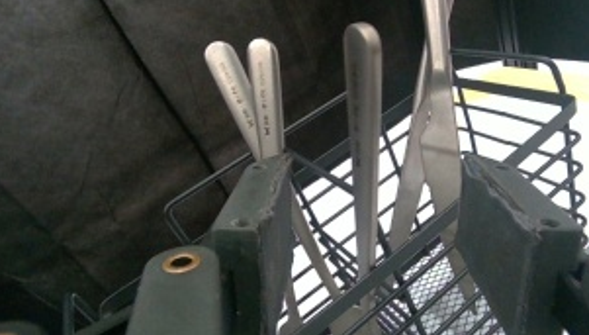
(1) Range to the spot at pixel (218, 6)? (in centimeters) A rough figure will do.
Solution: Its depth is about 100 cm.
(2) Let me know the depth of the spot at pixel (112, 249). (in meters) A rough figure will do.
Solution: 1.05 m.
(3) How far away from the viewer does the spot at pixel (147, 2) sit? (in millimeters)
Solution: Estimated at 956 mm.
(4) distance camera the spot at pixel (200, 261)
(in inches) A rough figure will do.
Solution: Depth: 3 in.
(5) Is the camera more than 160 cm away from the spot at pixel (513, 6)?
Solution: nope
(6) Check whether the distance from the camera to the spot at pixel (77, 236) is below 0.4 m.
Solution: nope
